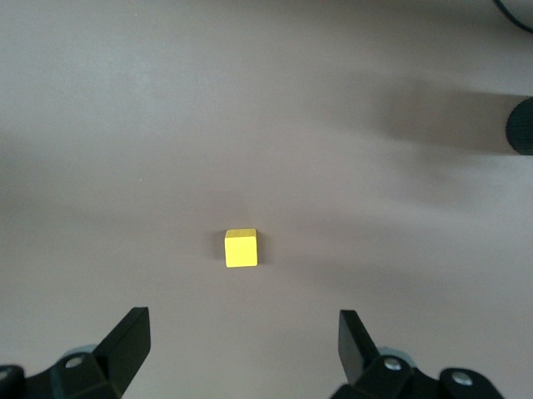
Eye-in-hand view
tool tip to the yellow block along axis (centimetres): 33.9
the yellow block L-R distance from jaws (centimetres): left: 2.8
